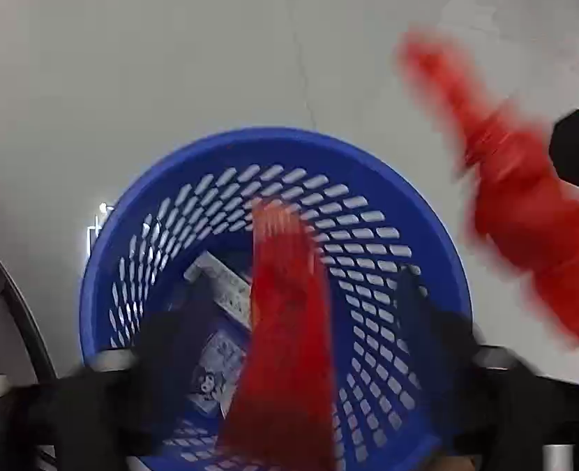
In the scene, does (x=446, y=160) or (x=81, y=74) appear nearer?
(x=81, y=74)

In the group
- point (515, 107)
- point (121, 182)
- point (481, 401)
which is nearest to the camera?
point (481, 401)

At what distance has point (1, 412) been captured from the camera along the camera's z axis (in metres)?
0.069

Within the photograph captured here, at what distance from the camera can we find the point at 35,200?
0.472m

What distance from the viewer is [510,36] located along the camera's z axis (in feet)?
2.709

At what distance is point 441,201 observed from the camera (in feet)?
2.045

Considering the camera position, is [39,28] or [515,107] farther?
[515,107]

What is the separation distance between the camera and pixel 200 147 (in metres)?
0.271

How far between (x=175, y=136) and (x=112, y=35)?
212mm

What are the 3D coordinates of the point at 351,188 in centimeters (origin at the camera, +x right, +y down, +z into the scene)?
(4.9, -3.7, 33.3)

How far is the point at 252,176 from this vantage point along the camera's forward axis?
32.8 cm

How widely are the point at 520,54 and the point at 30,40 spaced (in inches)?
39.06

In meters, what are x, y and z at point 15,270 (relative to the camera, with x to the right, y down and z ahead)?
(-0.331, 0.053, 0.442)

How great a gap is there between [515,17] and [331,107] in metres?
0.652

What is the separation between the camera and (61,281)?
0.457 m

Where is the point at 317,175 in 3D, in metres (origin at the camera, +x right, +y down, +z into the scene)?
(0.022, -0.047, 0.333)

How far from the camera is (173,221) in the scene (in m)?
0.324

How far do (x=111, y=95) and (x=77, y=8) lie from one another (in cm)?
19.7

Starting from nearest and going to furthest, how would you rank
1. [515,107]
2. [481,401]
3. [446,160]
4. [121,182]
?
[481,401] < [121,182] < [446,160] < [515,107]

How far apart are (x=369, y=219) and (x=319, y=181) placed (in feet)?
0.171

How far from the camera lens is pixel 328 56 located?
655mm

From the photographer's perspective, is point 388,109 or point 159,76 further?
point 388,109

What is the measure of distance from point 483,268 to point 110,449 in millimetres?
635
